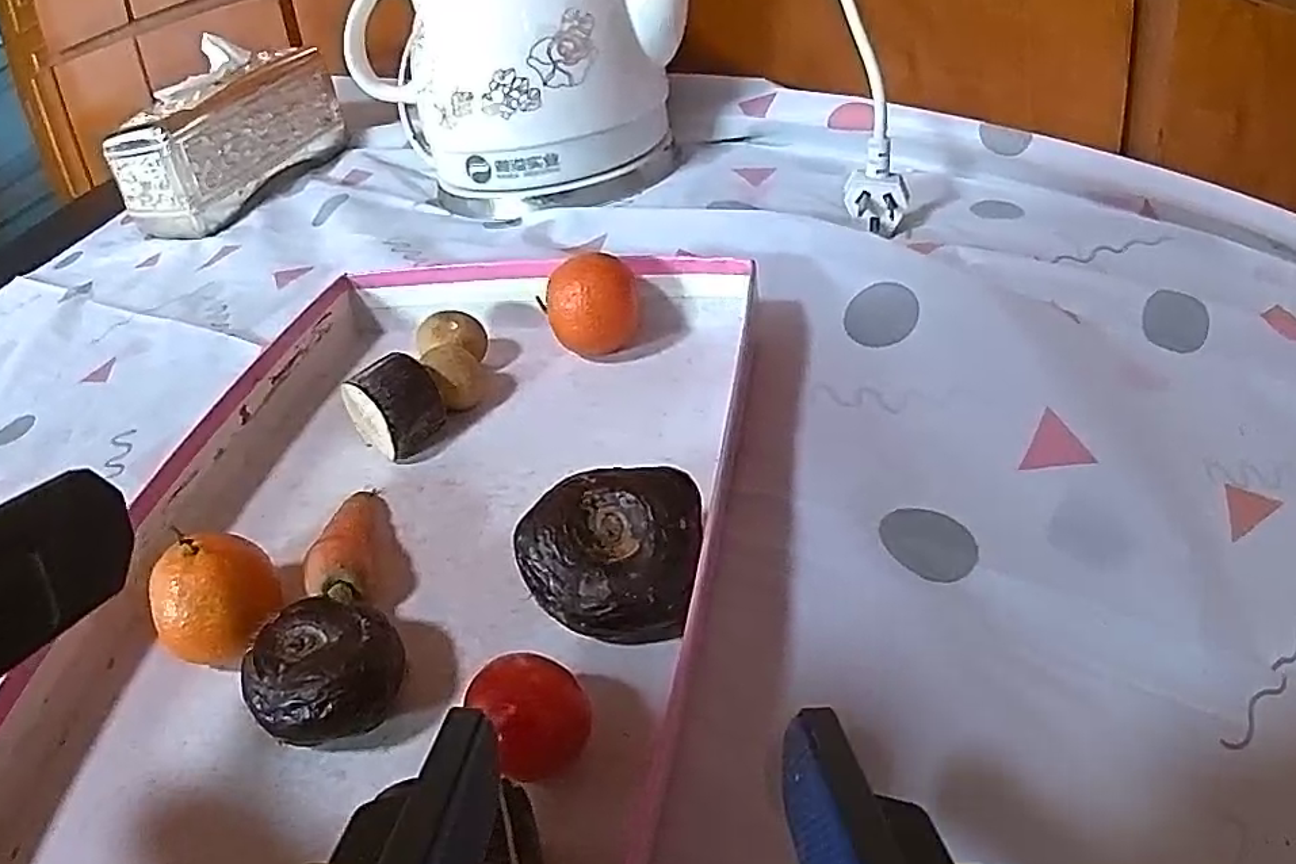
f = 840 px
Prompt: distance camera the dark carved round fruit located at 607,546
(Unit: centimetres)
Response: 21 centimetres

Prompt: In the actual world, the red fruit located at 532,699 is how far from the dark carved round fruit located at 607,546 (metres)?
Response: 0.05 metres

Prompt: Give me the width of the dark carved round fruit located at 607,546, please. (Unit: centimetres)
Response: 5 centimetres

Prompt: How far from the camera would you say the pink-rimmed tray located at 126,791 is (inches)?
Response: 7 inches

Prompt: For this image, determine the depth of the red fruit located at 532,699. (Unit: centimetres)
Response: 18 centimetres

